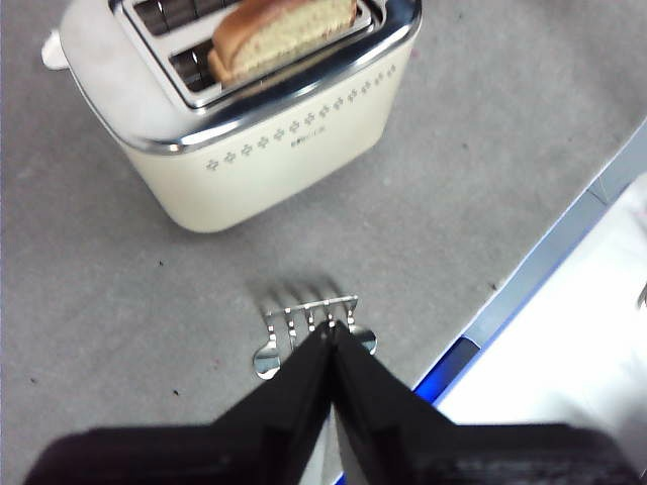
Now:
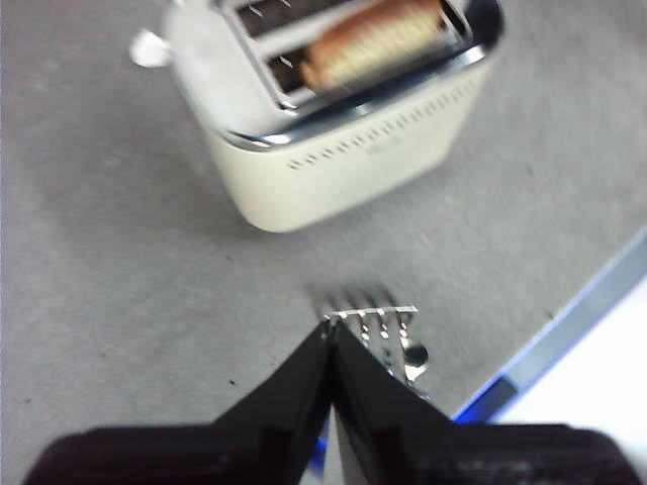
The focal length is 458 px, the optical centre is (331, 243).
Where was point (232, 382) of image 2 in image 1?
[175, 392]
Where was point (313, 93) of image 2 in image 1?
[225, 88]
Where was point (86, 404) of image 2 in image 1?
[23, 434]
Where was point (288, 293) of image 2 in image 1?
[230, 294]
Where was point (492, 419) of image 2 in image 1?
[444, 398]
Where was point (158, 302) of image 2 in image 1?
[89, 318]
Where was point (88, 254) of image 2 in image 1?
[7, 274]
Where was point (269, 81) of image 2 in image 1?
[174, 81]
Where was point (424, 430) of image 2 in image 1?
on the gripper
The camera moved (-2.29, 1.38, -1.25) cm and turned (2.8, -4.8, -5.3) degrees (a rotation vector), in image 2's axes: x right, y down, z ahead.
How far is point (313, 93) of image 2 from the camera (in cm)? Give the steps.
Match in image 1: (225, 88)
Lens distortion: small
Without the rotation = (225, 88) rotated by (-2.8, 4.8, 5.3) degrees = (279, 107)
Shift in x = 279 - 313 = -34 px
Pixels from centre = 279 - 331 = -52 px
Depth = (focal length * move right - pixels from centre * move ahead) / shift = (458 * (-2.29) - (-52) * (-1.25)) / (-34) = (-1048.82 - 65) / (-34) = -1113.82 / (-34) = 32.8 cm
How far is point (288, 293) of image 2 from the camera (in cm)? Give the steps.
Match in image 1: (230, 294)
Lens distortion: small
Without the rotation = (230, 294) rotated by (-2.8, 4.8, 5.3) degrees = (264, 308)
Shift in x = 264 - 288 = -24 px
Pixels from centre = 264 - 331 = -67 px
Depth = (focal length * move right - pixels from centre * move ahead) / shift = (458 * (-2.29) - (-67) * (-1.25)) / (-24) = (-1048.82 - 83.75) / (-24) = -1132.57 / (-24) = 47.2 cm
